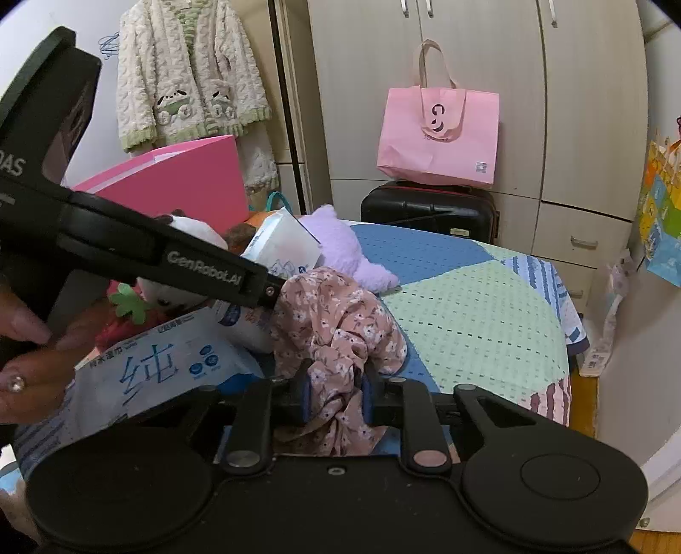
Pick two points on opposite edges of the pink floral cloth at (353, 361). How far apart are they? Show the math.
Physical size ≈ 6.0 cm
Opposite edges: (275, 363), (403, 360)
Size in pixels = √((403 - 275)² + (363 - 360)²) = 128 px
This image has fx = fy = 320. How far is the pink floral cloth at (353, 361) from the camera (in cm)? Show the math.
Depth = focal length · physical size / size in pixels = 320 · 6.0 / 128 = 15.0 cm
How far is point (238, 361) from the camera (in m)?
0.165
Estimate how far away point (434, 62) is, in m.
0.683
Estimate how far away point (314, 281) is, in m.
0.141
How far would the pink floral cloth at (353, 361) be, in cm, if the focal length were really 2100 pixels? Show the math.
Depth = focal length · physical size / size in pixels = 2100 · 6.0 / 128 = 98.4 cm
